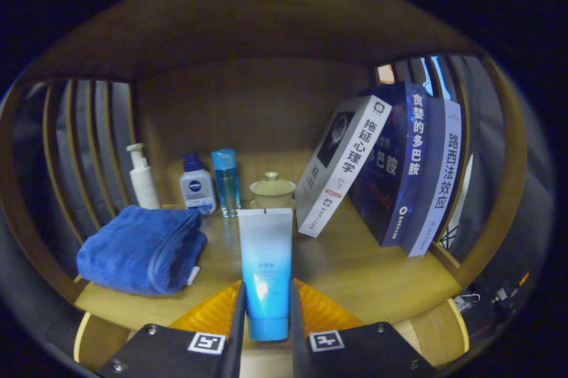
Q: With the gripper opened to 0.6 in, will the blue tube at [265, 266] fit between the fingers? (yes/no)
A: no
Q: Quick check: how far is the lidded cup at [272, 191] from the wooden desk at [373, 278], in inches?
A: approximately 8.6 in
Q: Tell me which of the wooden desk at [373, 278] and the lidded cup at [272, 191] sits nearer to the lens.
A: the wooden desk
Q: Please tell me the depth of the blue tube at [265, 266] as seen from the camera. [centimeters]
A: approximately 13.5 cm
